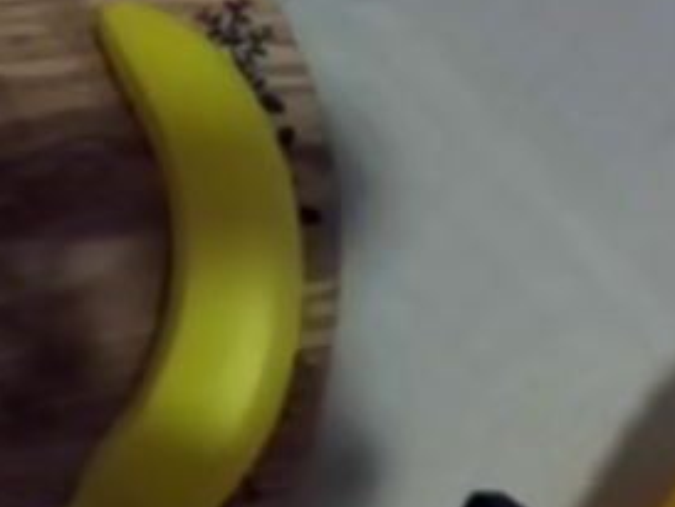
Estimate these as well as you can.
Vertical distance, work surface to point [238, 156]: 3.6cm
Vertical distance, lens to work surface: 25.5cm
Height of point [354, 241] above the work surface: 0.0cm
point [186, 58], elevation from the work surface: 3.1cm
